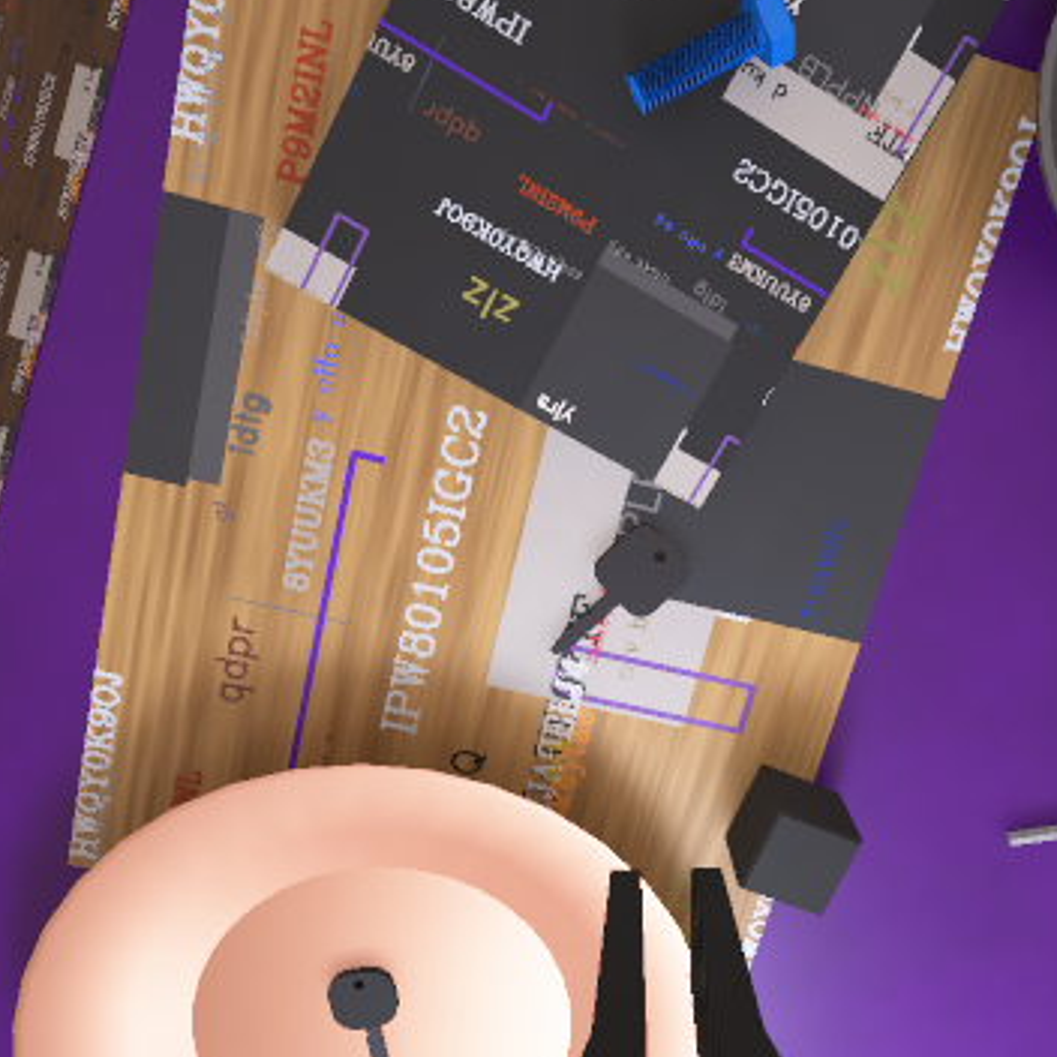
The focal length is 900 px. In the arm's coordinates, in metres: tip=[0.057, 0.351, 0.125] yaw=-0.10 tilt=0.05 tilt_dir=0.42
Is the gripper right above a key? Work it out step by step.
Key: pixel (632, 581)
Spot straight below the gripper: (618, 578)
Error right in the image ≈ 0.004 m
Error up in the image ≈ -0.002 m
Image right, in the arm's axes = (cos(yaw), sin(yaw)) = (cos(-0.10), sin(-0.10)) = (0.995, -0.100)
Image up, in the arm's axes = (-sin(yaw), cos(yaw)) = (0.100, 0.995)
Move = error right · image right + error up · image up = 0.004 · (0.995, -0.100) + (-0.002) · (0.100, 0.995) = (0.004, -0.002) m
Goal = tip + move = (0.057, 0.351) + (0.004, -0.002) = (0.061, 0.349) m
Length of the move = √(0.004² + (-0.002)²) = 0.004 m
Lined up (within 0.02 m)? 0.004 < 0.02, so yes
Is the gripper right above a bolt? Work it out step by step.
Bolt: pixel (722, 49)
Spot straight below the gripper: (618, 578)
Error right in the image ≈ 0.030 m
Error up in the image ≈ 0.160 m
Image right, in the arm's axes = (cos(yaw), sin(yaw)) = (cos(-0.10), sin(-0.10)) = (0.995, -0.100)
Image up, in the arm's axes = (-sin(yaw), cos(yaw)) = (0.100, 0.995)
Move = error right · image right + error up · image up = 0.030 · (0.995, -0.100) + 0.160 · (0.100, 0.995) = (0.046, 0.156) m
Goal = tip + move = (0.057, 0.351) + (0.046, 0.156) = (0.103, 0.507) m
Length of the move = √(0.046² + 0.156²) = 0.163 m
Lined up (within 0.02 m)? 0.163 ≥ 0.02, so no
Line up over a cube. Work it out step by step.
Cube: pixel (791, 839)
Spot straight below the gripper: (618, 578)
Error right in the image ≈ 0.056 m
Error up in the image ≈ -0.085 m
Image right, in the arm's axes = (cos(yaw), sin(yaw)) = (cos(-0.10), sin(-0.10)) = (0.995, -0.100)
Image up, in the arm's axes = (-sin(yaw), cos(yaw)) = (0.100, 0.995)
Move = error right · image right + error up · image up = 0.056 · (0.995, -0.100) + (-0.085) · (0.100, 0.995) = (0.047, -0.090) m
Goal = tip + move = (0.057, 0.351) + (0.047, -0.090) = (0.104, 0.261) m
Length of the move = √(0.047² + (-0.090)²) = 0.102 m
Lined up before the move (within 0.02 m)? 0.102 ≥ 0.02, so no
